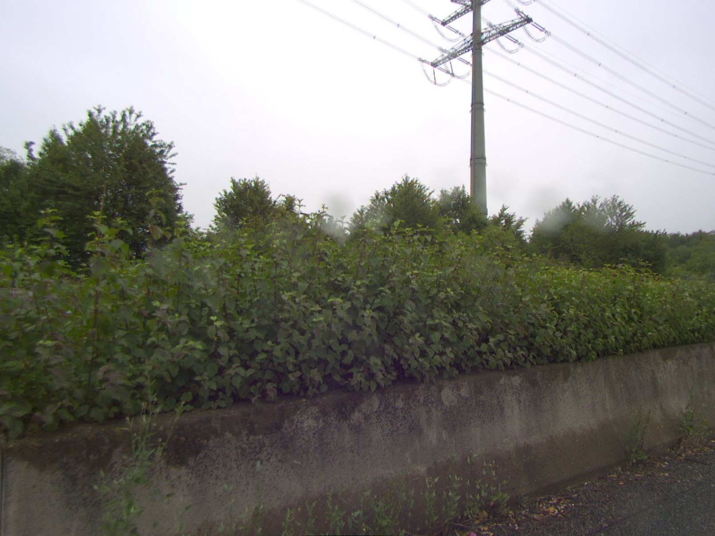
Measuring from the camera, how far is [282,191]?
110 feet

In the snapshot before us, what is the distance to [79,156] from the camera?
80.6 feet

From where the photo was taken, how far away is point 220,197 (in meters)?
31.5

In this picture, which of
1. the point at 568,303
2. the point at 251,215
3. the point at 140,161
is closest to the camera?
the point at 568,303

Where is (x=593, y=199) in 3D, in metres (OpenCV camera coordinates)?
(22.11, -6.11, 41.51)

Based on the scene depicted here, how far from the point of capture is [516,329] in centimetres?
325

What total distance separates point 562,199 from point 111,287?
51580 millimetres

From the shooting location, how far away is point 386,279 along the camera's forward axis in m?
2.67

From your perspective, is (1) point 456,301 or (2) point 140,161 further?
(2) point 140,161

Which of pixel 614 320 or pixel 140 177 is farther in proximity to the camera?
pixel 140 177

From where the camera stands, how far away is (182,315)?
2.37m

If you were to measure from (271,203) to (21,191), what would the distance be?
14859mm

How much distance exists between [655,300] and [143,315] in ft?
14.7

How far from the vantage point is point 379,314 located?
2.98 m

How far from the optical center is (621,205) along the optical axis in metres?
42.0

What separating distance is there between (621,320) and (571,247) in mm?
43469

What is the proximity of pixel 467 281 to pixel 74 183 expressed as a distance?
27456mm

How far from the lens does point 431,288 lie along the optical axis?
3.09m

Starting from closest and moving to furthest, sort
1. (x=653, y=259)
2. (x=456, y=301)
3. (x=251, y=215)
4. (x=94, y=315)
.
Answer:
(x=94, y=315) → (x=456, y=301) → (x=251, y=215) → (x=653, y=259)

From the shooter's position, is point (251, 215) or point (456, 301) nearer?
point (456, 301)

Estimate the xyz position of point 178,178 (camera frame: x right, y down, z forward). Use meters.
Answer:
(-11.97, -5.73, 29.22)

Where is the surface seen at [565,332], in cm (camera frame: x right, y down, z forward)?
(168, 50, 357)

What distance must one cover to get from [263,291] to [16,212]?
27.8 m
